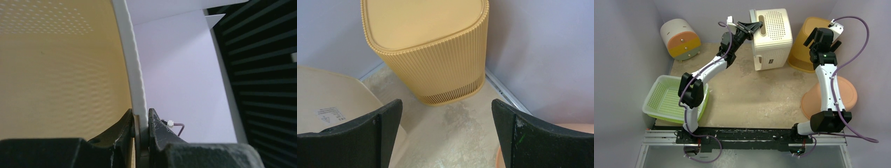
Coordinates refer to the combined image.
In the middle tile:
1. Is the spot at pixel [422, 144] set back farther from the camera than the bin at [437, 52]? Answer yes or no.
Yes
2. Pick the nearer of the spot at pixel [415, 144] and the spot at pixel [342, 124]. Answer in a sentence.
In this photo, of the spot at pixel [415, 144] and the spot at pixel [342, 124], the one closer to the camera is the spot at pixel [342, 124].
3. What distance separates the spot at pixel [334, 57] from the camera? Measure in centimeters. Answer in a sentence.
The spot at pixel [334, 57] appears at a camera distance of 45.0 centimeters.
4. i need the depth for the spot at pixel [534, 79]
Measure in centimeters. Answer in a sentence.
The distance from the camera to the spot at pixel [534, 79] is 38.7 centimeters.
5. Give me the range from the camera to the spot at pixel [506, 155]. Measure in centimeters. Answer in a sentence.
Measured from the camera, the spot at pixel [506, 155] is 11.6 centimeters away.
